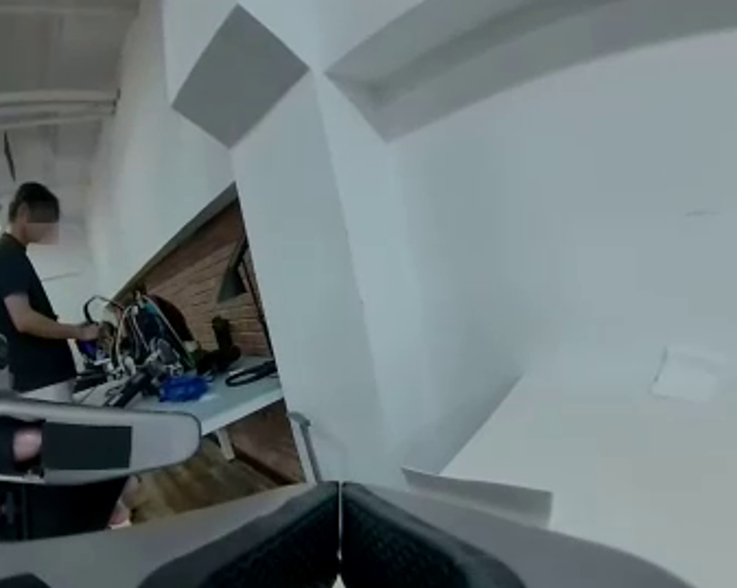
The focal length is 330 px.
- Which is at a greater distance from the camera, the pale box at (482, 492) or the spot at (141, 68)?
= spot at (141, 68)
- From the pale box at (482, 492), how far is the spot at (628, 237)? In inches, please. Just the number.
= 19.1
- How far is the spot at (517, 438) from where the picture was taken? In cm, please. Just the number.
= 43.6
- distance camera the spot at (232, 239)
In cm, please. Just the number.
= 134.2
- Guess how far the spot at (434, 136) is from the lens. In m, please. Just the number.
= 0.684
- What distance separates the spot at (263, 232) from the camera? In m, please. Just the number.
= 0.851
